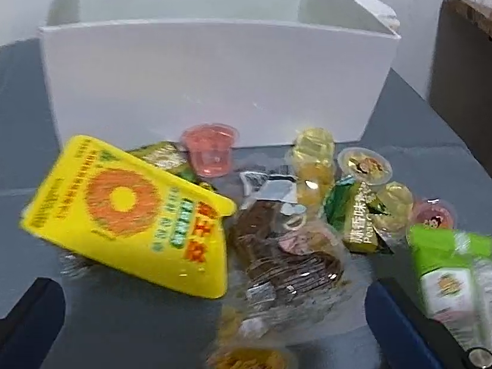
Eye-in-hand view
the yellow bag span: 128mm
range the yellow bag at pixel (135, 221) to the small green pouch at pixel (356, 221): 149mm
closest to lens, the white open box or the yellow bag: the yellow bag
